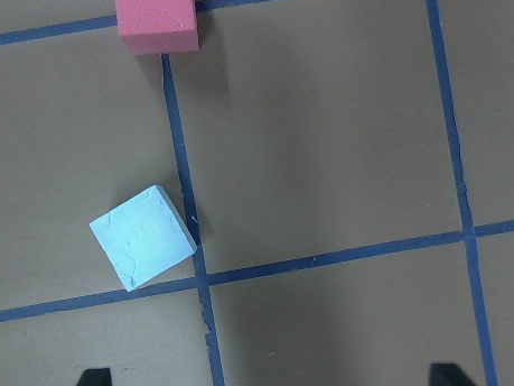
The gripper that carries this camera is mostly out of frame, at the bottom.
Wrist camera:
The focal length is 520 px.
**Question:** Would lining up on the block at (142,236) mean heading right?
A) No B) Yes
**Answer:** A)

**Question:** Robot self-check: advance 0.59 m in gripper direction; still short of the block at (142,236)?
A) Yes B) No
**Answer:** B)

